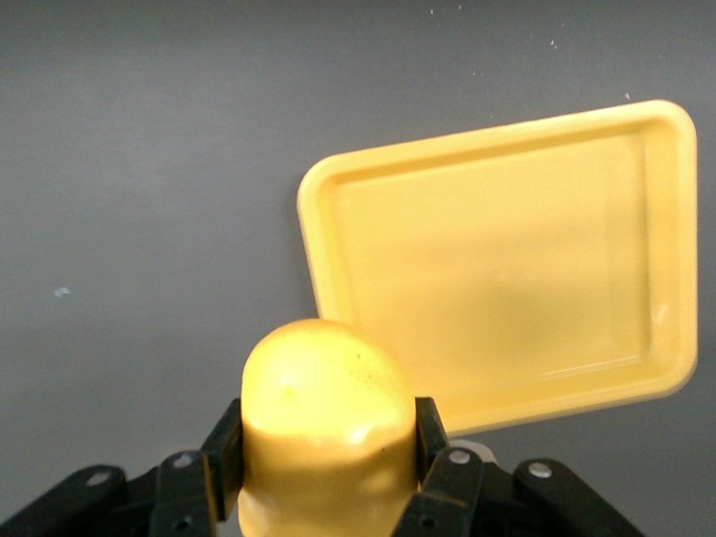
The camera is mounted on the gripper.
3D distance between the potato at 324,407 and point 78,236:
14 in.
deeper object, point 43,122 vs the potato at 324,407:
Point 43,122.
real distance point 338,495 to point 471,435:
13 in.
additional distance point 471,435 beyond point 585,519:
13 in.
farther from camera (point 338,495 vs point 481,118):
Point 481,118.
point 78,236 distance from viewpoint:
15 in.
point 636,238 distance to camera:
16 in.
